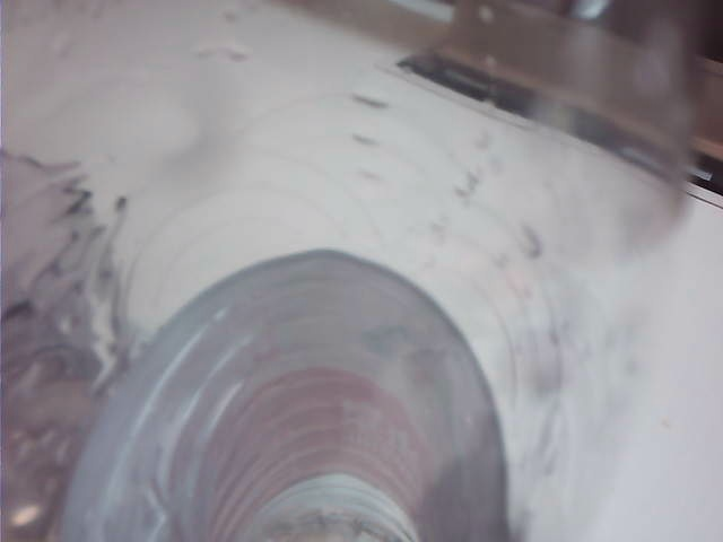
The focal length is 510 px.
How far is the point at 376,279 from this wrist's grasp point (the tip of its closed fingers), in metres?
0.18

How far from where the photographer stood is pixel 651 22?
429 mm

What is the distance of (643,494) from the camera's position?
197 mm

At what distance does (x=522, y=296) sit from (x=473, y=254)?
1.49 inches

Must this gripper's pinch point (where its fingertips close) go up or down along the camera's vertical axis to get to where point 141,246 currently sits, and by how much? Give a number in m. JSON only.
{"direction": "up", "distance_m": 0.049}

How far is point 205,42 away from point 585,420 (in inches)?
17.29

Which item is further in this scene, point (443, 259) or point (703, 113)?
point (703, 113)

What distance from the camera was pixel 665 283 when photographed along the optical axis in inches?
11.31

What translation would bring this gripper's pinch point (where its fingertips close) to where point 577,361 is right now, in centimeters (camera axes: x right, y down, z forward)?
(10.9, 0.7, 14.9)

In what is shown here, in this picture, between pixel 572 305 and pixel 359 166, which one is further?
pixel 359 166

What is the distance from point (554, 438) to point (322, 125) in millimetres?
271

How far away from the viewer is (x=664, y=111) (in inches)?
17.30

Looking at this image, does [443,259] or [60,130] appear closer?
[443,259]

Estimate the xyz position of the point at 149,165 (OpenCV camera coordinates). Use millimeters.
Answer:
(-141, -67, 334)

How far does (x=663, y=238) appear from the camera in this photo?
319 millimetres

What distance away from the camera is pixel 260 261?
27.7 cm

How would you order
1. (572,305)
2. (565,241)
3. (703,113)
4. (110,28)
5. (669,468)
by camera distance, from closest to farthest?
(669,468) → (572,305) → (565,241) → (703,113) → (110,28)

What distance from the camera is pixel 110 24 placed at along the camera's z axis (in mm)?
470

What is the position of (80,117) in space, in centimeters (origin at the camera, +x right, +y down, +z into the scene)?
(-20.4, -10.8, 36.7)

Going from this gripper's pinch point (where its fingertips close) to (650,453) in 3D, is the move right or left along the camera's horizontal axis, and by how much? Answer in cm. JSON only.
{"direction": "right", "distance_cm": 12.4}

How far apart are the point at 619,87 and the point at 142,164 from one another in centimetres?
39.5

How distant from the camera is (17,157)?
327 mm

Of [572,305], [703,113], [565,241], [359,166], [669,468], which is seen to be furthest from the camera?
[703,113]

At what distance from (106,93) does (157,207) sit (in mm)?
152

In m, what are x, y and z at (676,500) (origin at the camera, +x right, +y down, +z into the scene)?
(0.118, 0.088, 0.196)

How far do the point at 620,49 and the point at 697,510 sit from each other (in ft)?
1.27

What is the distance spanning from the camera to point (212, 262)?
274 millimetres
